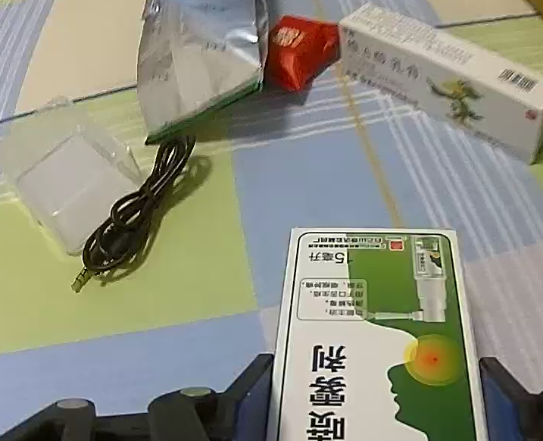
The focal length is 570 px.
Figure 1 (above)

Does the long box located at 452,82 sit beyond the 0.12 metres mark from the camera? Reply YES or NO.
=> YES
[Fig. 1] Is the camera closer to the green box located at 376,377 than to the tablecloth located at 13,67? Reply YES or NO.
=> YES
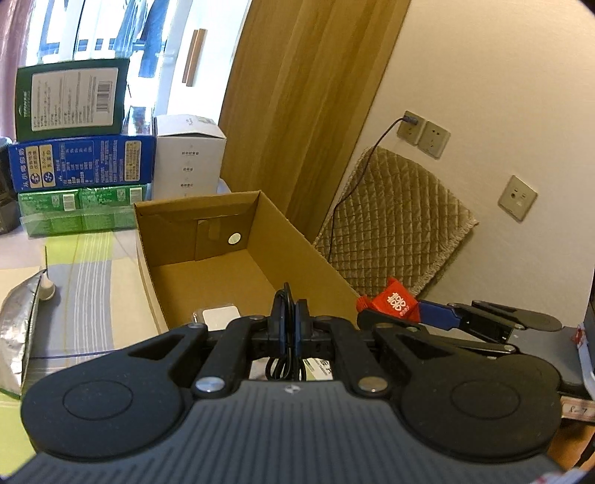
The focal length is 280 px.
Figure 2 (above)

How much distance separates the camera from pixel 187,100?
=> 0.876 metres
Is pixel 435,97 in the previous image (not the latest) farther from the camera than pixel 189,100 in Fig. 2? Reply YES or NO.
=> NO
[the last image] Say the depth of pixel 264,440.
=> 0.043 metres
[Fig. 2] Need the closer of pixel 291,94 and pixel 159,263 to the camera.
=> Pixel 159,263
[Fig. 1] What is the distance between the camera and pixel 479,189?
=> 0.261 metres
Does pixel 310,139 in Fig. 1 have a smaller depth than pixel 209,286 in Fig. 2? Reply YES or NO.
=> YES
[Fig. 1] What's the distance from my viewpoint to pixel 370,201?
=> 0.266 metres
